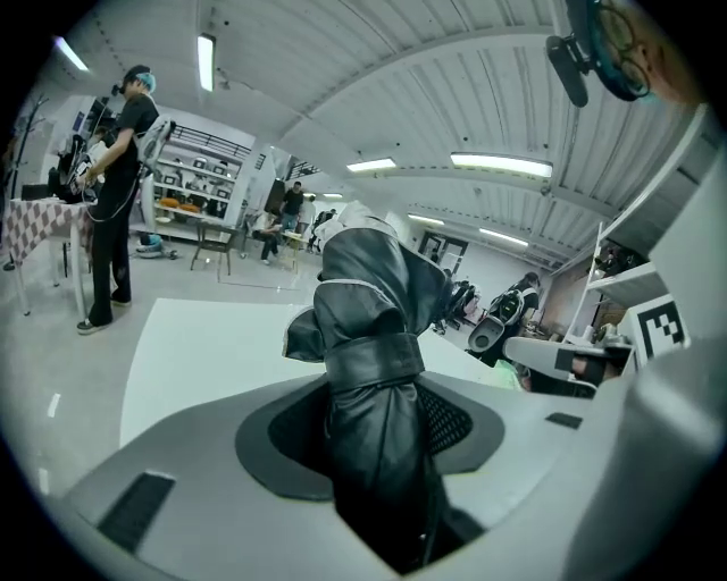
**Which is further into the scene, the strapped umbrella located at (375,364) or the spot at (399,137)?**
the spot at (399,137)

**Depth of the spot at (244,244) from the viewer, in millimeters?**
3212 mm

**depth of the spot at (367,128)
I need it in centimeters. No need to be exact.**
222 cm

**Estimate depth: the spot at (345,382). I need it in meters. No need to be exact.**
0.08 m

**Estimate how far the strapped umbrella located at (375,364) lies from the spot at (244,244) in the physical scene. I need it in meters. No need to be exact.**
4.21 m

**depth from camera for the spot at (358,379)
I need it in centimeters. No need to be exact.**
7 cm

